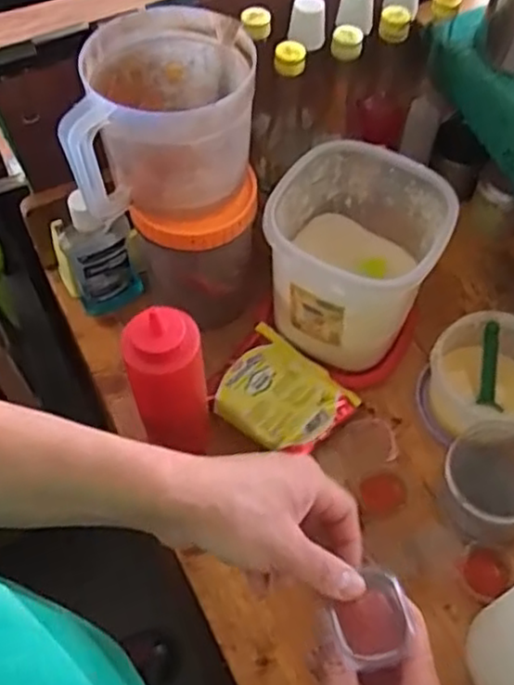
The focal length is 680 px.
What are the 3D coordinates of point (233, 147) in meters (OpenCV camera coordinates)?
(-0.020, -0.172, 0.580)

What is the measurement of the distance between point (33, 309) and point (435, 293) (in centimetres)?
136.3

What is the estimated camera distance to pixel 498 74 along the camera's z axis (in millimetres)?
672

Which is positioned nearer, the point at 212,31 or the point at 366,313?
the point at 212,31

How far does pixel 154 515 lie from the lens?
1.249ft

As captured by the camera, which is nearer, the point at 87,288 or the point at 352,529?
the point at 352,529

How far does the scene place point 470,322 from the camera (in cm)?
67.3

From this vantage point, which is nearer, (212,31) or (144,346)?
(144,346)

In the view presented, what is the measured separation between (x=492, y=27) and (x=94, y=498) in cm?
61.1

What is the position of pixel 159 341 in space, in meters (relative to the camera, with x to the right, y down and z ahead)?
(-0.075, -0.003, 0.529)

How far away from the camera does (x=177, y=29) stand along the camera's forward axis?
0.59 m

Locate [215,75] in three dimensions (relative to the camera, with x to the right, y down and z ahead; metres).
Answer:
(-0.039, -0.256, 0.627)

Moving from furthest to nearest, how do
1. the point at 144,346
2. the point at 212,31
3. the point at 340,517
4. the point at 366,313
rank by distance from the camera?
the point at 366,313
the point at 212,31
the point at 144,346
the point at 340,517

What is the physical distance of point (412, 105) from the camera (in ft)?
2.45

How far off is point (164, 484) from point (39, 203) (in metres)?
0.47

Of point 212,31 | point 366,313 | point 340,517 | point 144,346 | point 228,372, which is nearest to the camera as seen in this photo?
point 340,517

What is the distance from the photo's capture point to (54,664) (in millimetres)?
313

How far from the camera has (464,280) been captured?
32.08 inches

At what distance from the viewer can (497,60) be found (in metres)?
0.69

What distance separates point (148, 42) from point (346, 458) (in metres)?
0.44

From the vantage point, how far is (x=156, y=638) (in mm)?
763

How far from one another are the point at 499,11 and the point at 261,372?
0.45 metres

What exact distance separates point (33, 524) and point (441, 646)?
406mm
